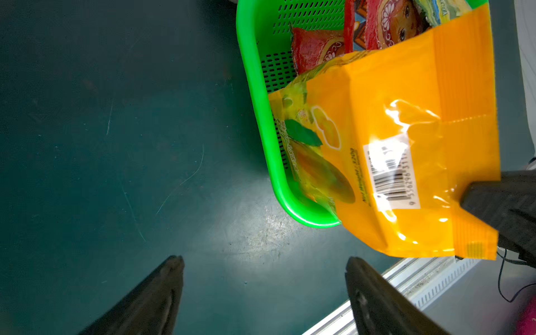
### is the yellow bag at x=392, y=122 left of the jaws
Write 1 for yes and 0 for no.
0

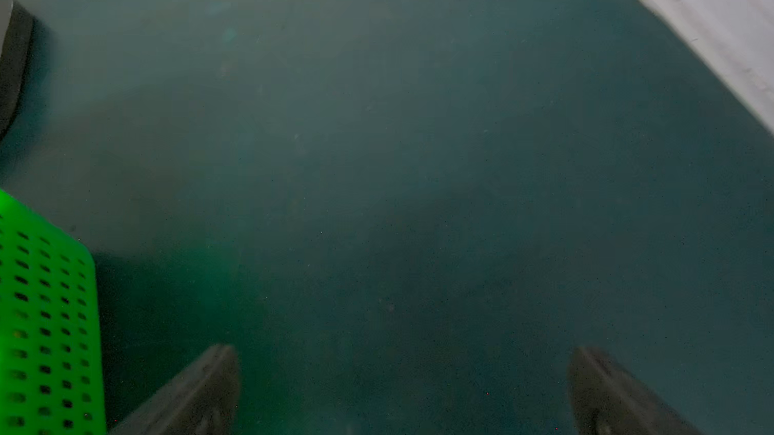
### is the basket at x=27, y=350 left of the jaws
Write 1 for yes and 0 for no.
1

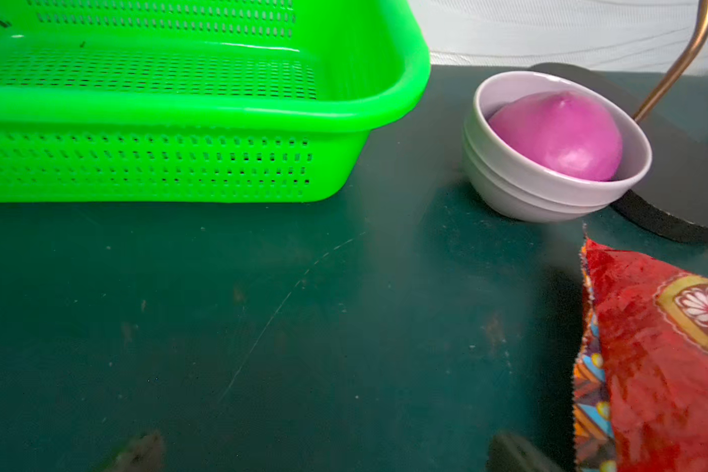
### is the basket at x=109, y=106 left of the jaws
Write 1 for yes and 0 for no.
1

